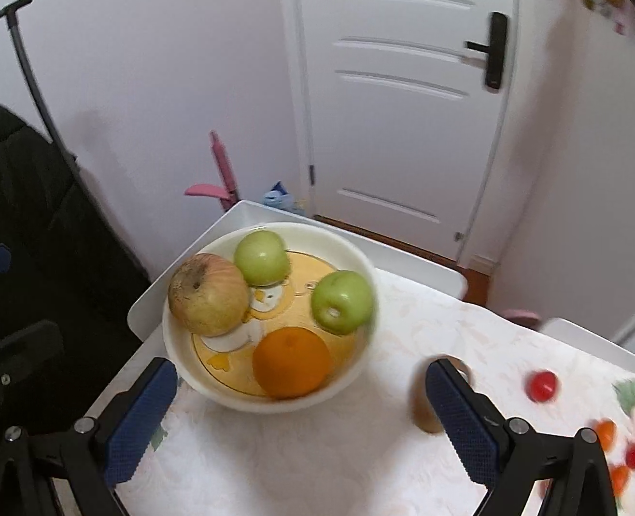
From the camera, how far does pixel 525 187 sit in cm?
88.1

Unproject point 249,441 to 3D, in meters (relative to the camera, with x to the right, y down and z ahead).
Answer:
(-0.052, 0.143, 0.194)

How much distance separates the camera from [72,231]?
1.231ft

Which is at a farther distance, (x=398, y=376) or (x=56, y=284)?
(x=56, y=284)

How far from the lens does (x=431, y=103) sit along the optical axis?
87.6 cm

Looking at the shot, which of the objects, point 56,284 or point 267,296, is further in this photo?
point 56,284

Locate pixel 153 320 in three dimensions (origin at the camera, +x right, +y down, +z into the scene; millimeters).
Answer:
(-166, 62, 263)

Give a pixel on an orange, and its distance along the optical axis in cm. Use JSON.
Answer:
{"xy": [292, 361], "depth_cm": 19.3}

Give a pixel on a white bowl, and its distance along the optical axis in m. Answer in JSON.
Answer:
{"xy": [361, 258], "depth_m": 0.279}

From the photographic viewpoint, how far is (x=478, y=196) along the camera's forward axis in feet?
3.356

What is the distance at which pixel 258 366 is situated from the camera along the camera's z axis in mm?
195

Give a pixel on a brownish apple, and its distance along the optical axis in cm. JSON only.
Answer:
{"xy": [207, 294], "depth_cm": 21.5}

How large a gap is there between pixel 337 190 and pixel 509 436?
1.357 m

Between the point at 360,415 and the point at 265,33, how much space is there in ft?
3.667

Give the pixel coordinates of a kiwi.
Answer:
(425, 410)

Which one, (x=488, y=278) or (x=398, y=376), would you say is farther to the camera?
(x=488, y=278)

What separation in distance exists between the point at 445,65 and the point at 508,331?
35.35 inches

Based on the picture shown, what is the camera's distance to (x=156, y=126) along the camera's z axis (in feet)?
2.056

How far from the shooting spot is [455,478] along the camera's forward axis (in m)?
0.163

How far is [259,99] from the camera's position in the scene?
3.071 feet

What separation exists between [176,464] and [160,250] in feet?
2.384
